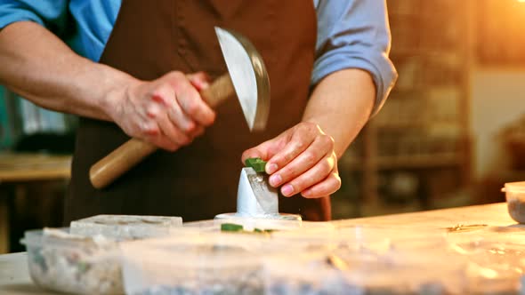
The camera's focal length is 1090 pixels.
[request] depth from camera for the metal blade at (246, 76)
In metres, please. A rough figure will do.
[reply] About 1.34m
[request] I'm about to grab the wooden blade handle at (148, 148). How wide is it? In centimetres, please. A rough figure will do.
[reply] About 3cm
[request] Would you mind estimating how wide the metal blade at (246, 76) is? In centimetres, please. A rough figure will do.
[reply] About 4cm
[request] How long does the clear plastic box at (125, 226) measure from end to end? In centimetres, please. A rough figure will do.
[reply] About 12cm
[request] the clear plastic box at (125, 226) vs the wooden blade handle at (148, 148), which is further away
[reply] The wooden blade handle
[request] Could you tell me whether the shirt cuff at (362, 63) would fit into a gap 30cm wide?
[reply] Yes
